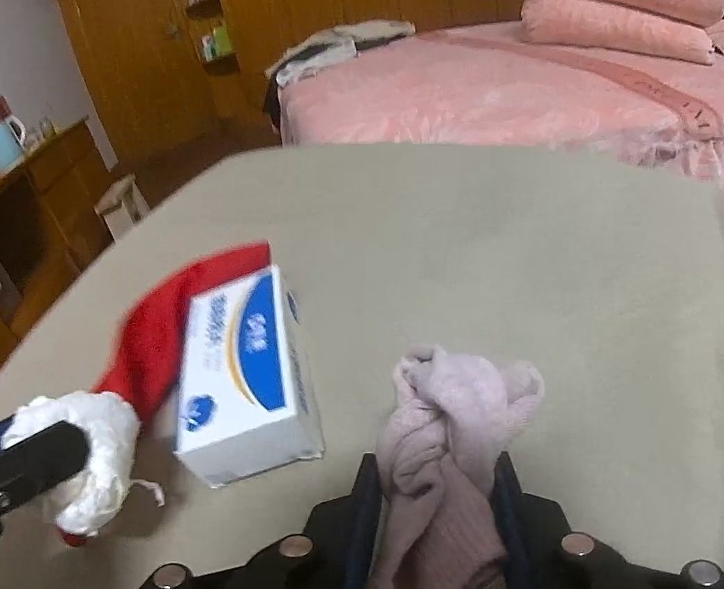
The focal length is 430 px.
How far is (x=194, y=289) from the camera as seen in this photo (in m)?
0.232

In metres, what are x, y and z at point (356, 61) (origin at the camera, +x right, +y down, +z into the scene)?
(-0.050, -0.793, 1.303)

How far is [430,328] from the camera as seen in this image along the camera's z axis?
0.209 meters

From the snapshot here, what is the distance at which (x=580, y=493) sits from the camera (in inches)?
4.91

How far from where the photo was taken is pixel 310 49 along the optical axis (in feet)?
4.976

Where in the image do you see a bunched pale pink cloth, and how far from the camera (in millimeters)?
(449, 438), 102 millimeters

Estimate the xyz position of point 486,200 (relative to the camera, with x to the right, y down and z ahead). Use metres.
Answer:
(0.086, -0.069, 0.292)

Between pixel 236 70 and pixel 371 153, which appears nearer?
pixel 371 153

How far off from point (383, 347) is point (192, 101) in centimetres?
366.7

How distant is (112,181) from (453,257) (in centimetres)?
249.4

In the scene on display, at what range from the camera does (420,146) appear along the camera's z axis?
399 mm

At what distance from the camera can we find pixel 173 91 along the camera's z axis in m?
3.035

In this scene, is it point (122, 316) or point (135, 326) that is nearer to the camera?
point (135, 326)

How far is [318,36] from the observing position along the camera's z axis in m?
1.595

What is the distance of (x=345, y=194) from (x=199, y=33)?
3.218 m

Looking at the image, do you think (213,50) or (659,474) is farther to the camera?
(213,50)

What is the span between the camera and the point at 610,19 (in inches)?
35.08

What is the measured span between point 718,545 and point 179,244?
0.432 m
